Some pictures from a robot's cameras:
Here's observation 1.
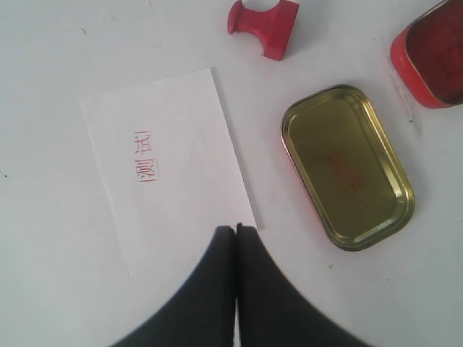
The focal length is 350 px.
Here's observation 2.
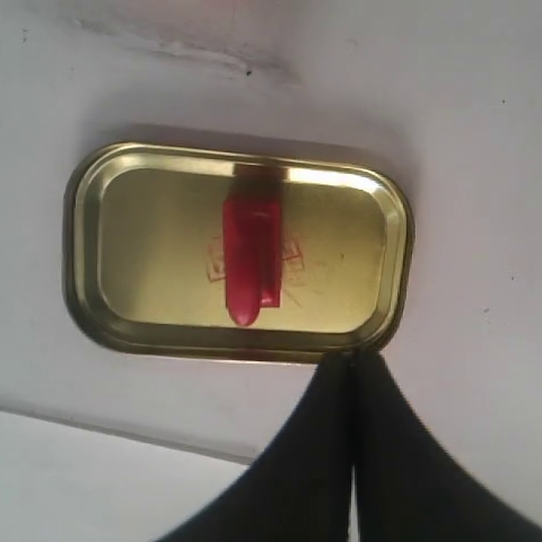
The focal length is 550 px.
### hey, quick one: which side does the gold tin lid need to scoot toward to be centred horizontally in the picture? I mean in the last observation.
right

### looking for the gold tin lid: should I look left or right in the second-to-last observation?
right

